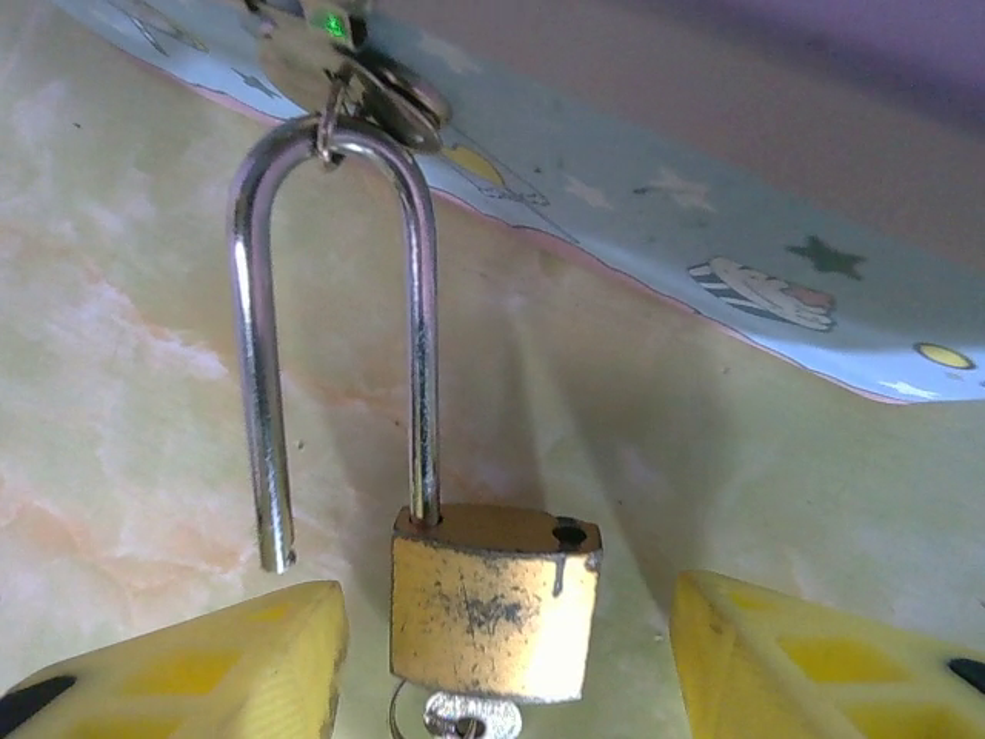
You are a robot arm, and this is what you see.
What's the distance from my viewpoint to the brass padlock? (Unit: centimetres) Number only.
8.5
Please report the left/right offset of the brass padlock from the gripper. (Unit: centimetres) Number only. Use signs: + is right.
-0.2
